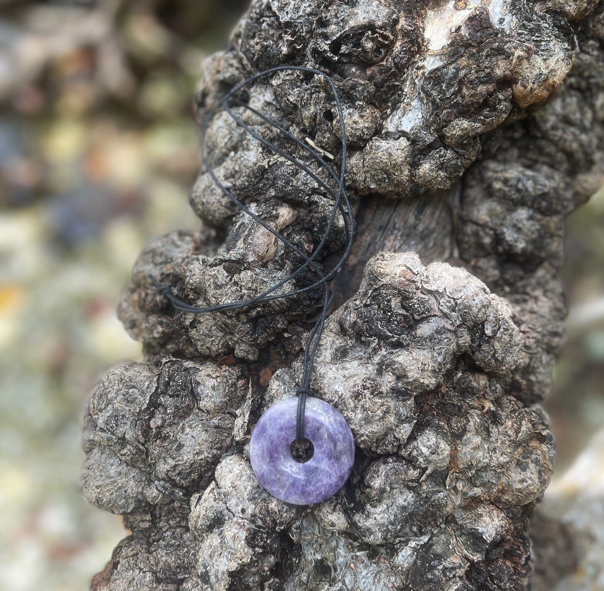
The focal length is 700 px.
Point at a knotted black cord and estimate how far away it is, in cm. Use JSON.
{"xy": [278, 235], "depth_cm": 27.0}
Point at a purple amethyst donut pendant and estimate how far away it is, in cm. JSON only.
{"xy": [293, 470], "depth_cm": 24.9}
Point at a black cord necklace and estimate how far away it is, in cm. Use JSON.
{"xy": [312, 346], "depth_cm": 27.1}
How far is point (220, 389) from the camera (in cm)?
27.1
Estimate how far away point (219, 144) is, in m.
0.298
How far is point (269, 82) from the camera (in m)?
0.291
